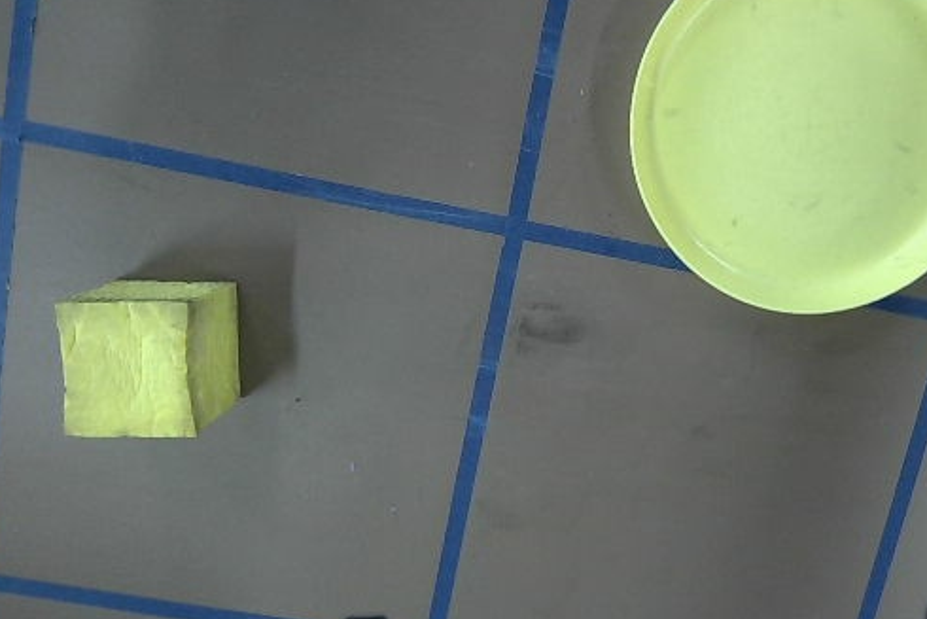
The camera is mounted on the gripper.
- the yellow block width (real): 8 centimeters
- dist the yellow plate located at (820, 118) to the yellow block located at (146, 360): 33 centimeters
